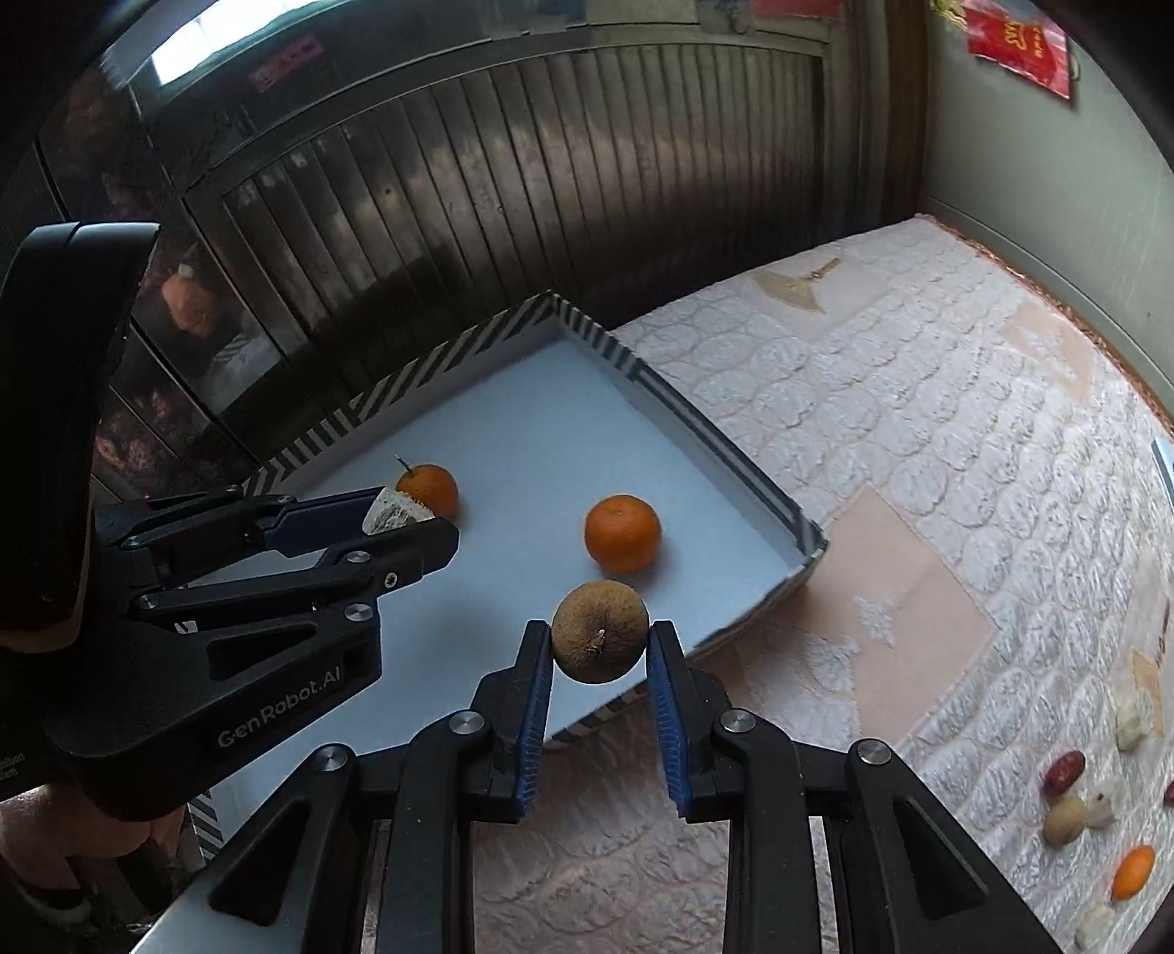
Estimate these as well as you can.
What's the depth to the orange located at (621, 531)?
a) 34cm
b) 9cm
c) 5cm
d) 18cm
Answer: d) 18cm
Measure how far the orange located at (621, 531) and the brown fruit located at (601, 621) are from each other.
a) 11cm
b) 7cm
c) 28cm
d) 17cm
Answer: b) 7cm
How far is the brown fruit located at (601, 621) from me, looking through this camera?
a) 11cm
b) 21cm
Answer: a) 11cm
